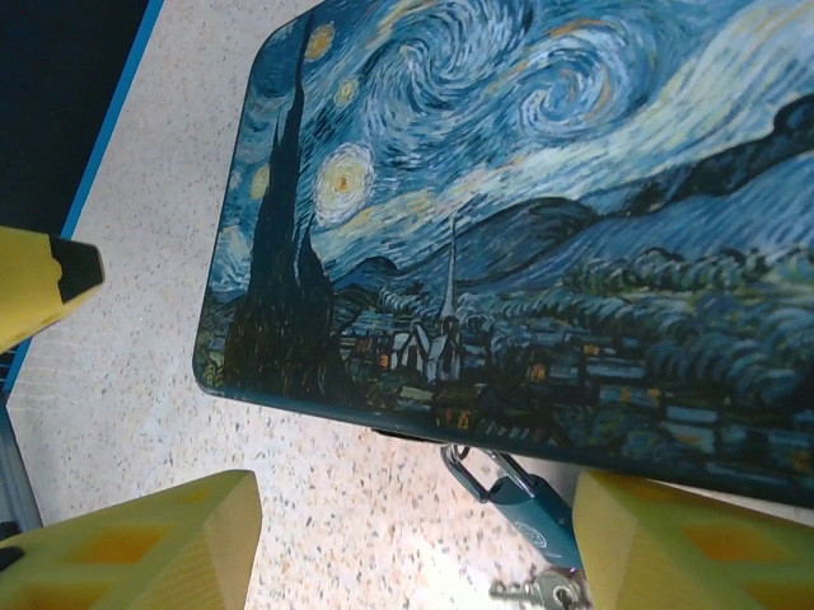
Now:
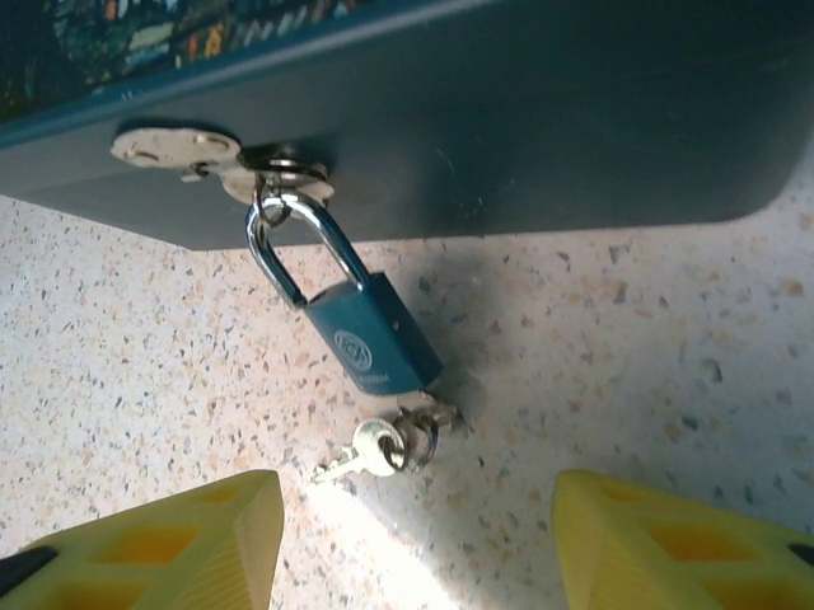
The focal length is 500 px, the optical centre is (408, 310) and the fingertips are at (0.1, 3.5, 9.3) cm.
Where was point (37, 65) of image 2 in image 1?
[327, 373]
